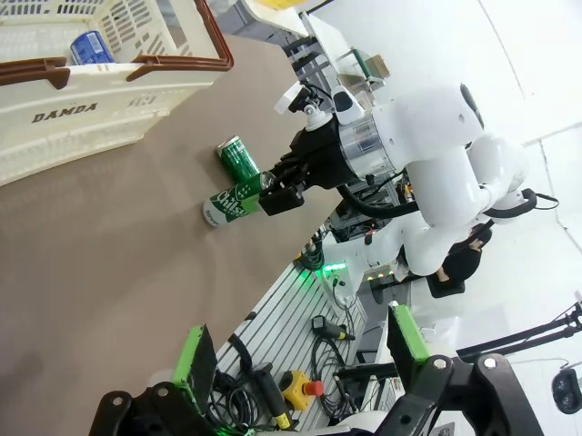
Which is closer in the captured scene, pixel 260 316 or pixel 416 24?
pixel 260 316

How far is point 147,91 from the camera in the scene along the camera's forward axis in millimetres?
299

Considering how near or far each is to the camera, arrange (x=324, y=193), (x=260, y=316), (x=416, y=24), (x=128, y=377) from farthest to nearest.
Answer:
(x=416, y=24), (x=324, y=193), (x=260, y=316), (x=128, y=377)

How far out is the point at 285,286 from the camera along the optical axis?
91.8 cm

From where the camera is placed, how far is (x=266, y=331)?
2.646 feet

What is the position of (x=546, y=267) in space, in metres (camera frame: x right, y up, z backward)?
(2.953, -0.476, -2.873)

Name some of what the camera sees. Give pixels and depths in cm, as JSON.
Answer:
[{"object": "blue can", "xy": [92, 46], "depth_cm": 36.5}]

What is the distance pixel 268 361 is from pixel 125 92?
0.692 meters

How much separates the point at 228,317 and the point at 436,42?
3.804 m

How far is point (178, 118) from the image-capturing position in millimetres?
619

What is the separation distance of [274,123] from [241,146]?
0.355 m

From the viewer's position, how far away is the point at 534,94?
2853 mm

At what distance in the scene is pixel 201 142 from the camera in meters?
0.667

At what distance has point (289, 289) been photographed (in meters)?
0.926

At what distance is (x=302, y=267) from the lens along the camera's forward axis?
1011 millimetres

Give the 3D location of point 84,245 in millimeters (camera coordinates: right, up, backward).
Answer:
(-259, -26, -369)

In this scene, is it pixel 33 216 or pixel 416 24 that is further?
pixel 416 24

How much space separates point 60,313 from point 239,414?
44.4 cm
